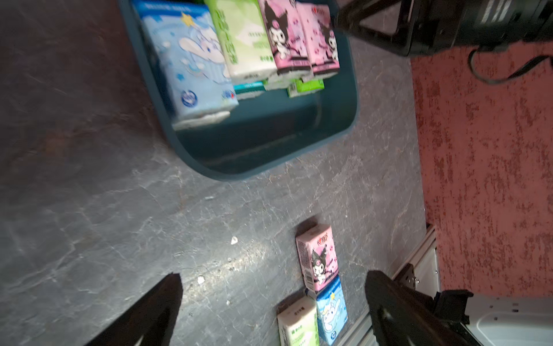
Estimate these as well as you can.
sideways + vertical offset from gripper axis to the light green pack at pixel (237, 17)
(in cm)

3.1 centimeters left, 12.3 centimeters up

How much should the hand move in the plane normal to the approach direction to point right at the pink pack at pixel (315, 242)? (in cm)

5.7 centimeters right, 11.1 centimeters down

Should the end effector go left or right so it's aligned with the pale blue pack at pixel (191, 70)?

left

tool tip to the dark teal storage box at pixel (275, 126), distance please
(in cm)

~19.3 centimeters

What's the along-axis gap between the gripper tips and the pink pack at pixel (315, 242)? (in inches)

~5.3 inches

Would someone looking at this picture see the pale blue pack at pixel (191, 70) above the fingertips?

yes

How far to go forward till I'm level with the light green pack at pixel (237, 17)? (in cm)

~14.0 centimeters

